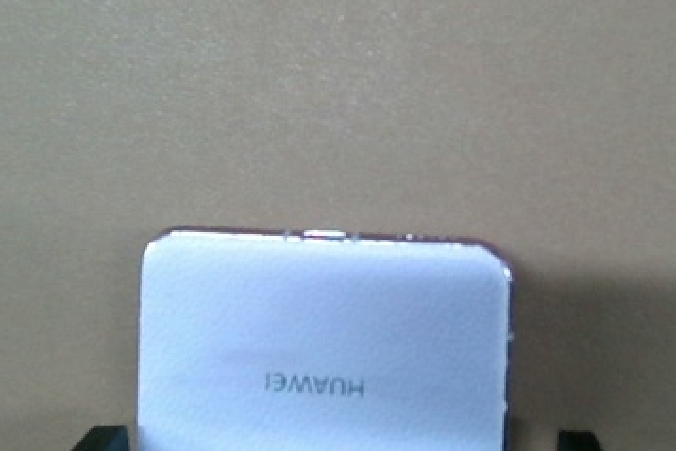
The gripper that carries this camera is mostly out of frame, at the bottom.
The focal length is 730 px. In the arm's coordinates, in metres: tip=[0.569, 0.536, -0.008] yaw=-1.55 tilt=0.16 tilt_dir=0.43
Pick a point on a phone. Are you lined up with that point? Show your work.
Phone: pixel (325, 391)
Where the gripper would land: (349, 449)
Offset right in the picture ≈ -0.002 m
Offset up in the picture ≈ 0.018 m
Picture right, in the arm's axes = (cos(yaw), sin(yaw)) = (cos(-1.55), sin(-1.55)) = (0.021, -1.000)
Picture up, in the arm's axes = (-sin(yaw), cos(yaw)) = (1.000, 0.021)
Move = offset right × picture right + offset up × picture up = -0.002 × (0.021, -1.000) + 0.018 × (1.000, 0.021) = (0.018, 0.002) m
New position = tip + move = (0.569, 0.536) + (0.018, 0.002) = (0.587, 0.538) m
Distance to move = √(0.018² + 0.002²) = 0.018 m
Lined up (within 0.02 m)? 0.018 < 0.02, so yes
